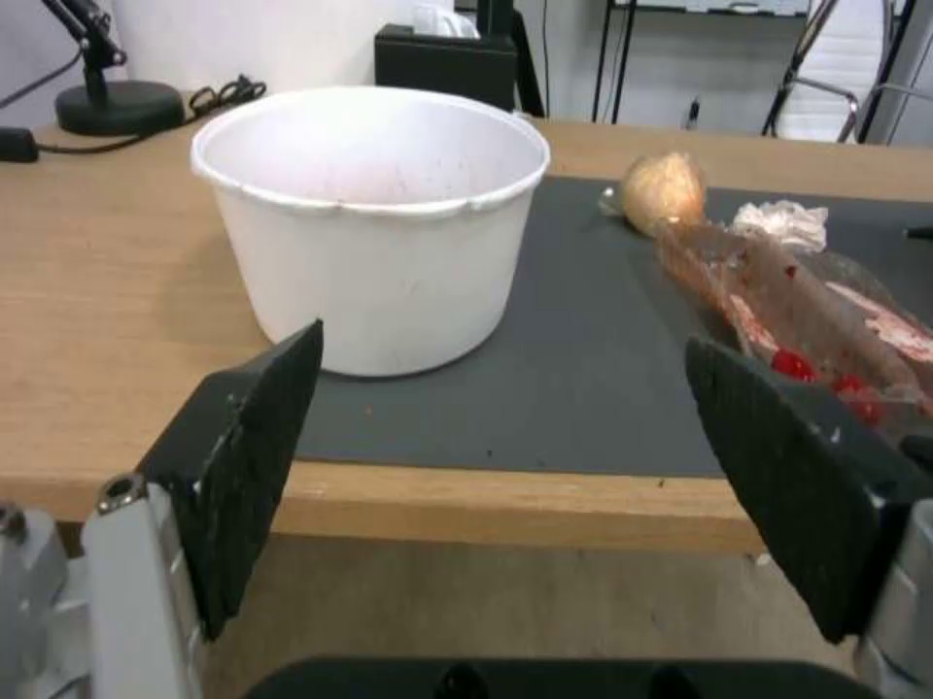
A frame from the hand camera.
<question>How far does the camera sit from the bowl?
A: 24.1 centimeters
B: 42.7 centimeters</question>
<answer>A: 24.1 centimeters</answer>
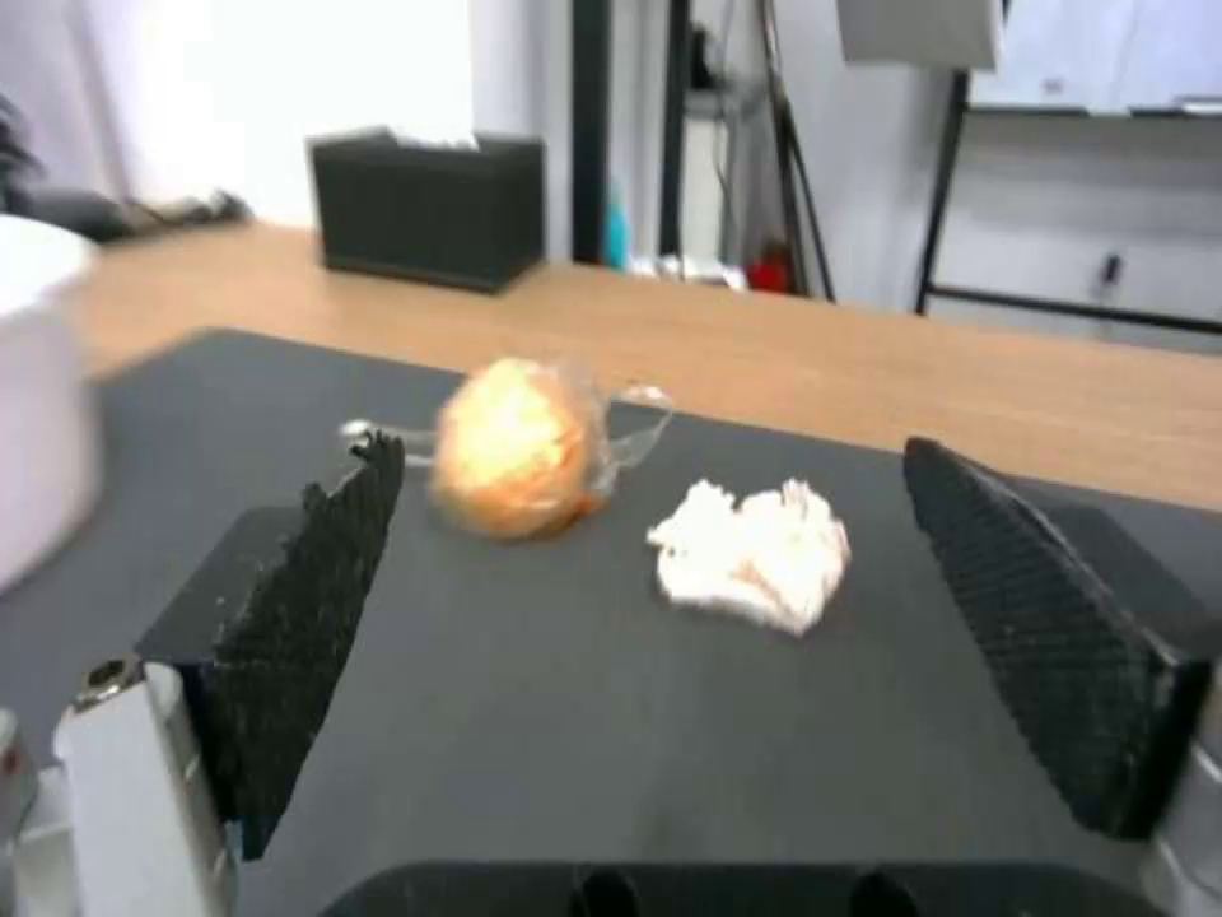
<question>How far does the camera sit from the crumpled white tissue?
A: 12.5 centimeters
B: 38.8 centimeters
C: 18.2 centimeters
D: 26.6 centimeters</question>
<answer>D: 26.6 centimeters</answer>
